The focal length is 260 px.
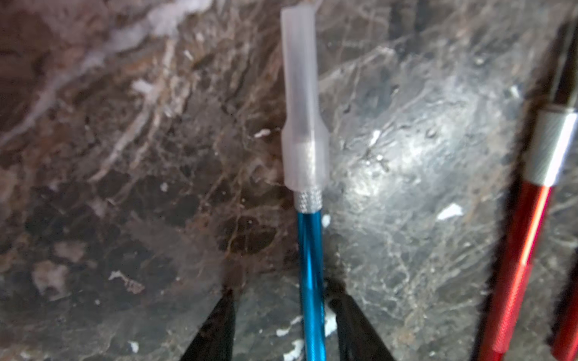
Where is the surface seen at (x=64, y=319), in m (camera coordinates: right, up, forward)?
(-0.086, -0.049, 0.100)

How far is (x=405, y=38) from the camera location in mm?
66

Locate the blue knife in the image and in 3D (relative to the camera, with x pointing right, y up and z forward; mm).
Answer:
(310,278), at (7, -31, 89)

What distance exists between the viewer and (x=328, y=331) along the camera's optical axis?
4.20 inches

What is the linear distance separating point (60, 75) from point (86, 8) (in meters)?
0.018

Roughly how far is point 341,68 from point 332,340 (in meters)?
0.098

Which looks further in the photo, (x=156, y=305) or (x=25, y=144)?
(x=156, y=305)

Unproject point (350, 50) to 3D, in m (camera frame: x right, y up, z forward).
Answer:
(0.016, 0.032, 0.066)

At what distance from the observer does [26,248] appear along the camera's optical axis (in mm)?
86

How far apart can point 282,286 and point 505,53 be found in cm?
9.7

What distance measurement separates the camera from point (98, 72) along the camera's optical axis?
0.216 feet

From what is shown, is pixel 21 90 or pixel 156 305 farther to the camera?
pixel 156 305

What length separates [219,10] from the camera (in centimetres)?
6.1

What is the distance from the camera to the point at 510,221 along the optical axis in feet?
0.295

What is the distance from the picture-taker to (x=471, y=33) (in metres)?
0.066

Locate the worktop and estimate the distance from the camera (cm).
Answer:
(84,219), 8.3 cm

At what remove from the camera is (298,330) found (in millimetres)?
107

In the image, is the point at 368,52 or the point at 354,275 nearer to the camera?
the point at 368,52
